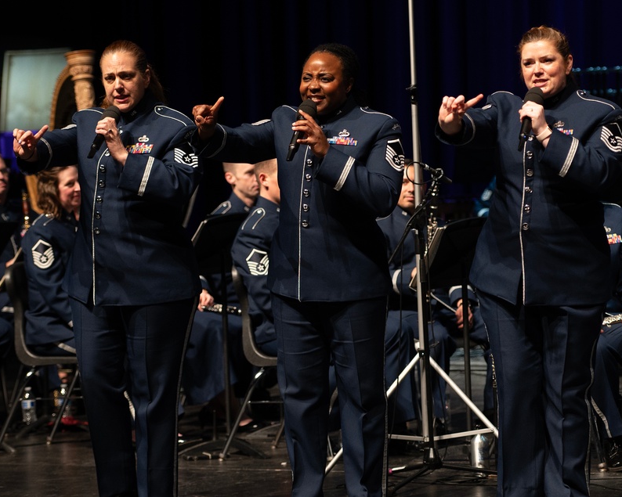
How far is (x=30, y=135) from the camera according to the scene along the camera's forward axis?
7.73 m

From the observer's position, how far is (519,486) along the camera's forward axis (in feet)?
24.3

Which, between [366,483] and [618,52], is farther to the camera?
[618,52]

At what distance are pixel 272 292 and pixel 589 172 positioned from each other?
53.6 inches

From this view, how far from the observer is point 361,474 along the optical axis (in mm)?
7567

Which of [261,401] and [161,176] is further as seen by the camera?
[261,401]

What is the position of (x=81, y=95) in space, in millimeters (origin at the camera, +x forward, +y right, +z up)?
(17636, -1747, 1167)

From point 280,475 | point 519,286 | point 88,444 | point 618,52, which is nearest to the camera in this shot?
point 519,286

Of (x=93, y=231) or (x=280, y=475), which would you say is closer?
(x=93, y=231)

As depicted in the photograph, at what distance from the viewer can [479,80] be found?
23082 mm

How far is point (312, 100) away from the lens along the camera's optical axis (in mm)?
7454

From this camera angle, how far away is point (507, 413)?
737 centimetres

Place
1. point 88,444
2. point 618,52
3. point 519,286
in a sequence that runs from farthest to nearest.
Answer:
point 618,52 > point 88,444 > point 519,286

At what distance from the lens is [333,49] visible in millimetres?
7498

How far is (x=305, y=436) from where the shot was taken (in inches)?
300

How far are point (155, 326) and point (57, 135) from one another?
0.77m

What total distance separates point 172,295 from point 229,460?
284 centimetres

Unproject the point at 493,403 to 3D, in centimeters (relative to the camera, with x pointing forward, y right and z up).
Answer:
(1046, 83, -70)

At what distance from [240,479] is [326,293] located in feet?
8.36

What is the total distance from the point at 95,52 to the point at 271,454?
37.5ft

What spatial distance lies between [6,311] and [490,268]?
6671mm

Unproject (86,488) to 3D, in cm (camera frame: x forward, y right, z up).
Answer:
(958, -93, -99)

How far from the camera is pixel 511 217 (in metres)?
7.32
